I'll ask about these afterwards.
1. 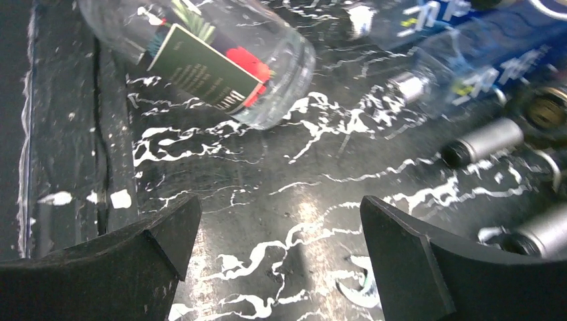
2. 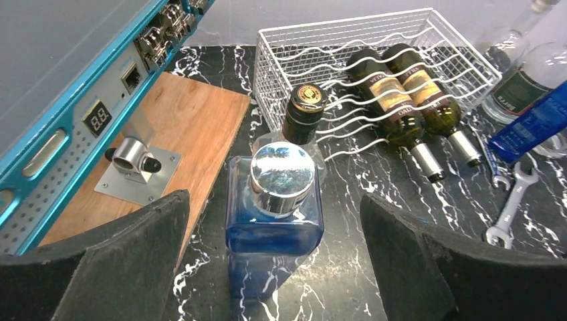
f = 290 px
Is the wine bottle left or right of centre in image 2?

right

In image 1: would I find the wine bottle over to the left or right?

right

